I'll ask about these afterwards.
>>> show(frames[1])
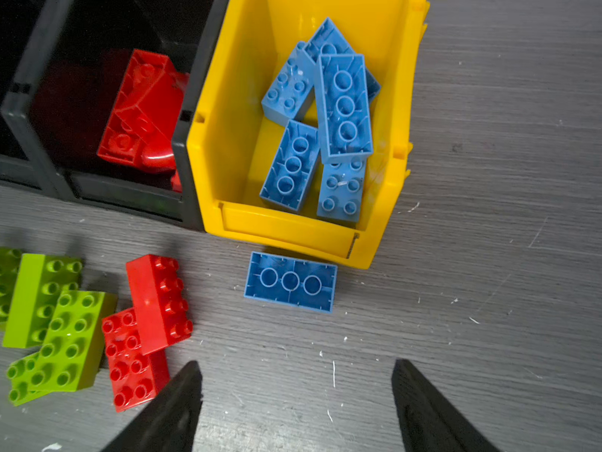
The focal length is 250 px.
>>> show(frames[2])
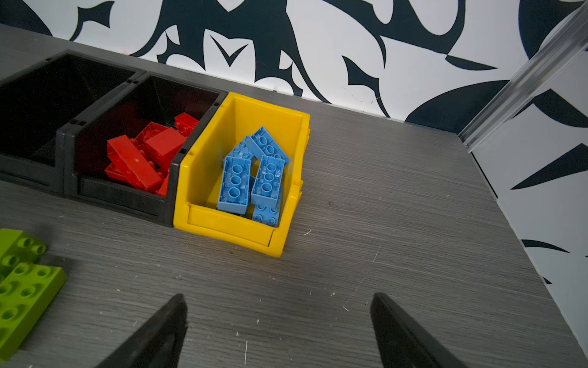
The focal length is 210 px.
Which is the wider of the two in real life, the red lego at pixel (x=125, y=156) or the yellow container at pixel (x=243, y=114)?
the yellow container
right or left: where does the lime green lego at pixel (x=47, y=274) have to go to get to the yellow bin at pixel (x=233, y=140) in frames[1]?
right
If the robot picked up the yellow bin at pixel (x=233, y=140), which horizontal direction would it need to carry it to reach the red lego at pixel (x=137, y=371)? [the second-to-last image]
left
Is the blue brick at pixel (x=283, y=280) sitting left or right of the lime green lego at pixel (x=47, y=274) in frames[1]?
right
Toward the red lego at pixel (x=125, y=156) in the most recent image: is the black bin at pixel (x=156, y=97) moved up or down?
down
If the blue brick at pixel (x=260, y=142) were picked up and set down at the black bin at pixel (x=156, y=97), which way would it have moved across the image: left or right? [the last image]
left
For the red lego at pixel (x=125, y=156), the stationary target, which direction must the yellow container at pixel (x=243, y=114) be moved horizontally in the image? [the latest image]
left
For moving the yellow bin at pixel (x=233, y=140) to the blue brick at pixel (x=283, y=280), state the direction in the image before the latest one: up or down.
down
